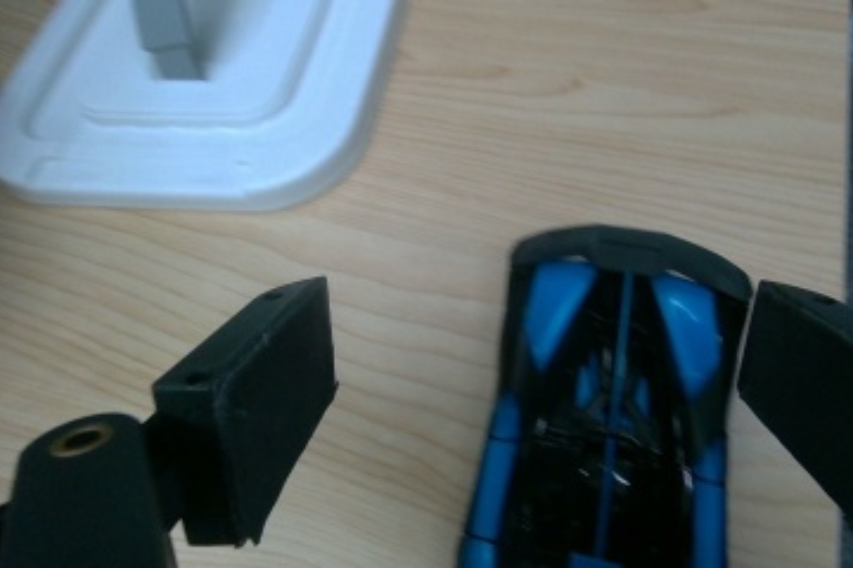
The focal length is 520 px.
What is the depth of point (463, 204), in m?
0.20
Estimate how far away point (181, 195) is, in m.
0.20
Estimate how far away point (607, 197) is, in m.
0.20
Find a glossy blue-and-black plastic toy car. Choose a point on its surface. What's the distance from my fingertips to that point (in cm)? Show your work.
Where the fingertips would meet: at (525, 313), depth: about 11.2 cm
Glossy blue-and-black plastic toy car: at (603, 488), depth: about 12.6 cm
Forward = object depth - fingertip depth = 12.6 - 11.2 = 1.4 cm
Right of the fingertips: about 2.0 cm
Down from the fingertips: about 4.4 cm
Total distance = sqrt(forward^2 + right^2 + down^2) = sqrt(1.4^2 + 2.0^2 + 4.4^2) = 5.0 cm
